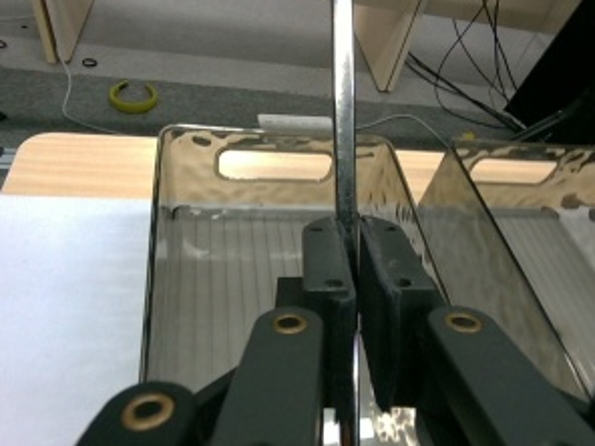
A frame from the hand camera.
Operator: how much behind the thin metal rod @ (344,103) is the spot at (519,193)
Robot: 278 millimeters
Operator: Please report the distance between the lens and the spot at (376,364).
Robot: 84 millimeters
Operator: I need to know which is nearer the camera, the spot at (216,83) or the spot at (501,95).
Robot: The spot at (216,83)
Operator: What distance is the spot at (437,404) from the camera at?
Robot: 71 millimeters
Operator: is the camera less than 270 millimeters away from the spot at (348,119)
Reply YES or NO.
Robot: YES
